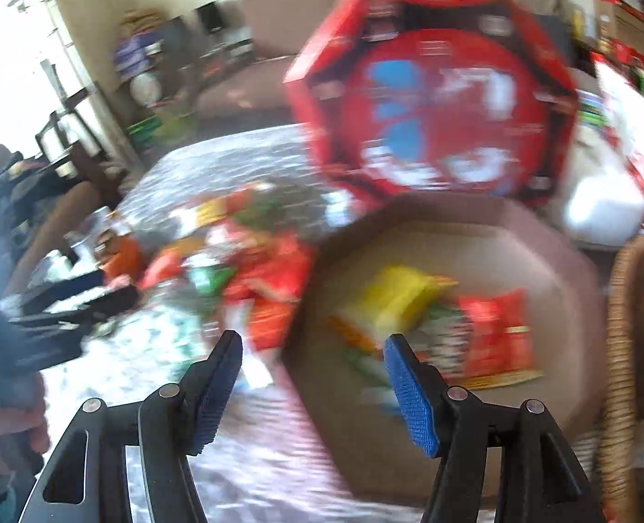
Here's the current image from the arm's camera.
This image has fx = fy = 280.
**The yellow foil snack packet at pixel 396,297 is how far from the camera?**
approximately 22.0 centimetres

**Which is nearer to the camera, would you say: pixel 206,292 or the brown octagonal cardboard box at pixel 545,251?**
the brown octagonal cardboard box at pixel 545,251

**Between the yellow foil snack packet at pixel 396,297 and pixel 339,93, what's the distance?**
approximately 17.3 centimetres

**Please compute the straight-line distance between pixel 206,292 and the brown octagonal cardboard box at pixel 545,251.**
approximately 34.2 centimetres

**Pixel 226,84 — depth?**
approximately 100.4 centimetres

**Distance, pixel 101,414 to pixel 357,243?**
approximately 24.2 centimetres

**80 centimetres: is pixel 244,158 farther than that from the camera?**
no

